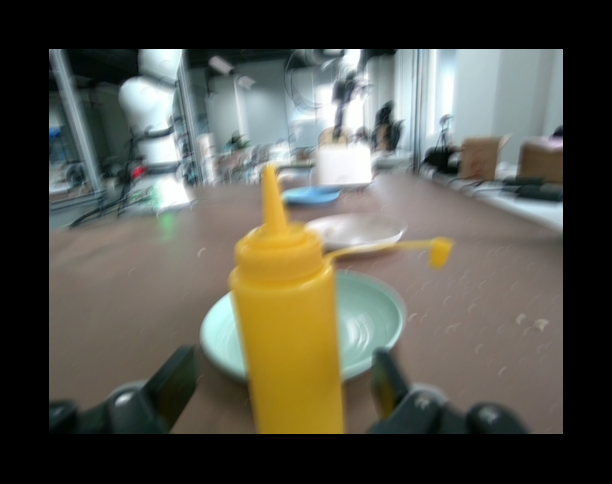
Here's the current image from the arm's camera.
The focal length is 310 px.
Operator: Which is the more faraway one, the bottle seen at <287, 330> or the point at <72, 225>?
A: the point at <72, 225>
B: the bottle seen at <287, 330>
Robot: A
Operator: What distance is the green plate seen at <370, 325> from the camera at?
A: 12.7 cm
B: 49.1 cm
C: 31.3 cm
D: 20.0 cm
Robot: C
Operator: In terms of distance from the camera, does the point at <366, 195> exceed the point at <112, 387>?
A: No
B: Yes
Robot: B
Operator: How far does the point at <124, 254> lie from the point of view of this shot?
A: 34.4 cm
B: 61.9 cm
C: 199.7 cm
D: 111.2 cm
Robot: B
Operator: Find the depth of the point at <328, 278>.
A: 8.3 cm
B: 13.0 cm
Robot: B
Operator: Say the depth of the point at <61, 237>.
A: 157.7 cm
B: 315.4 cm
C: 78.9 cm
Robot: C
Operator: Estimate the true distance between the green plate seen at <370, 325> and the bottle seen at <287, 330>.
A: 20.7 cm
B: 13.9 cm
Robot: A
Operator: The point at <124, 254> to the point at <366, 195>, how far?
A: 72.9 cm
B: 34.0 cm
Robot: A
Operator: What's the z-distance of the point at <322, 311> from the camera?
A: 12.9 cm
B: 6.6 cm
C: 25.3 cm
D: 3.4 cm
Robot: A
